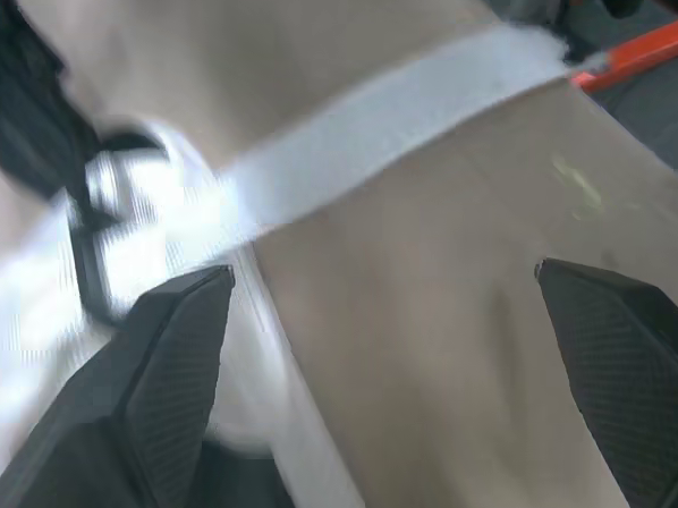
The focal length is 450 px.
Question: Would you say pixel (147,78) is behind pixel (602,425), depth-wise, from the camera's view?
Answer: yes

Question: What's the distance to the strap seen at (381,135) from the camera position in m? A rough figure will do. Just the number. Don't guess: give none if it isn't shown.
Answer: 0.15

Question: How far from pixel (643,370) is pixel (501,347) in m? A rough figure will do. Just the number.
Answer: 0.05

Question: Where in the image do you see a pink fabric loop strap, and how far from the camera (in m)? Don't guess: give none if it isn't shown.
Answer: none

